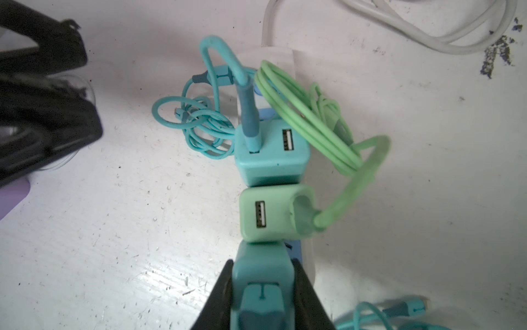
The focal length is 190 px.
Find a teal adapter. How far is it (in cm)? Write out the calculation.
Location: (271, 166)
Endpoints: (234, 155), (309, 149)
Apparent span = sqrt((309 - 234)^2 + (155 - 149)^2) = 75 px
Real span ≈ 3.9 cm
Distance from the camera = focal length * real span / apparent span = 190 * 3.9 / 75 = 9.9 cm
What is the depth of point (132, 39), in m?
0.205
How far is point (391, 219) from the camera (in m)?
0.158
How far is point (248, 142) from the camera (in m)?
0.092
